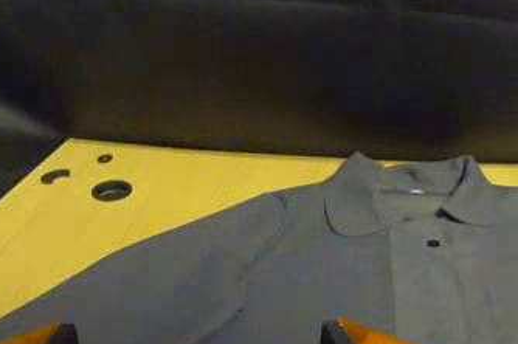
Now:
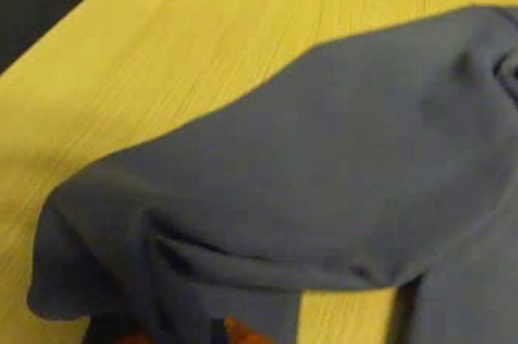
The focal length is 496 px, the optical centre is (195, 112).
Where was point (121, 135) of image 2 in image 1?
out of view
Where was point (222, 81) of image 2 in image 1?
[44, 277]
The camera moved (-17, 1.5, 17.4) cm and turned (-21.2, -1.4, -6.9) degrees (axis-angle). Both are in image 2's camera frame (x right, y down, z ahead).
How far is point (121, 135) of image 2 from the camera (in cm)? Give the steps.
In image 1: out of view, so can't triangulate
Depth by eye ~ 28.3 cm
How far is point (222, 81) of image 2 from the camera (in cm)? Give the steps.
In image 1: (44, 277)
Lens distortion: too large to triangulate
Depth by eye ~ 32.7 cm
